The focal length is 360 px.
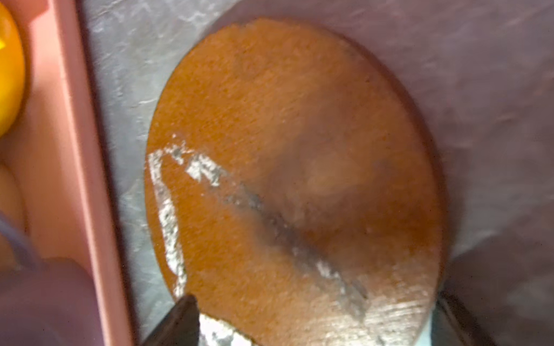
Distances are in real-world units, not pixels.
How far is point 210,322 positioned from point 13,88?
0.512ft

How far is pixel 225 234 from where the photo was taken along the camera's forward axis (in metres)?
0.12

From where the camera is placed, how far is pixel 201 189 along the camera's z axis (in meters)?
0.13

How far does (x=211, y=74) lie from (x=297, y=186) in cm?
4.5

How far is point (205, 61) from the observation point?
11.9cm

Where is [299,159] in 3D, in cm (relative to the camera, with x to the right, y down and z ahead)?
(0.7, -0.4, 10.5)

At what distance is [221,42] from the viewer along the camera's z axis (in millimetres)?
114

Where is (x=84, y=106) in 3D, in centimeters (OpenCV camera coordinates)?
(-8.6, -2.9, 17.1)

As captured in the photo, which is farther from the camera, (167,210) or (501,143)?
(167,210)

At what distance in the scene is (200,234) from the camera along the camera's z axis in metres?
0.13

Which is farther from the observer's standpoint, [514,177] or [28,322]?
[28,322]

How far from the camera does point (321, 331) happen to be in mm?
110

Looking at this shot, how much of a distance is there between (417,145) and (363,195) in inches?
0.75

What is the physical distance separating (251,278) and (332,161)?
4.5 cm

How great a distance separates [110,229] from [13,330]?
45mm

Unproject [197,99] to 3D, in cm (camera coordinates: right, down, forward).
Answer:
(-2.6, -2.4, 12.3)

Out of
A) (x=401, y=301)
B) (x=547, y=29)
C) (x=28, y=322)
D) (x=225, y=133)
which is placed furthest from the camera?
(x=28, y=322)

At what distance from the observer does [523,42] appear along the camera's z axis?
7.5 cm

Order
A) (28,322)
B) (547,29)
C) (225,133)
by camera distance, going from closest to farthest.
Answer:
1. (547,29)
2. (225,133)
3. (28,322)

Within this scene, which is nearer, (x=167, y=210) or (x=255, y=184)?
(x=255, y=184)

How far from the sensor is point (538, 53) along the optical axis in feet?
0.24

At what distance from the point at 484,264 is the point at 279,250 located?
56mm

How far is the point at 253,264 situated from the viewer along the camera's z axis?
0.12 m
